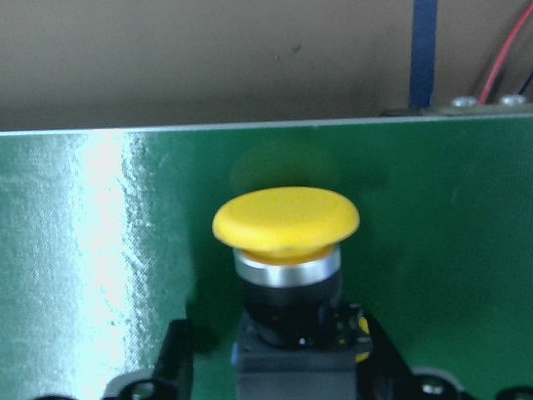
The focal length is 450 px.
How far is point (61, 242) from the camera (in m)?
0.155
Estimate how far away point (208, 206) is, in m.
0.149
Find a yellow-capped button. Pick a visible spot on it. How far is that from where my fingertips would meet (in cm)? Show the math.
Where the fingertips would meet: at (270, 342), depth ≈ 16.0 cm
Yellow-capped button: at (284, 225), depth ≈ 11.8 cm
Forward = object depth - fingertip depth = 11.8 - 16.0 = -4.2 cm
Right of the fingertips ≈ 0.0 cm
Down from the fingertips ≈ -4.6 cm
Straight-line distance = √(forward² + right² + down²) = √((-4.2)² + 0.0² + (-4.6)²) = 6.2 cm
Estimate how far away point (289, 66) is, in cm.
20.5
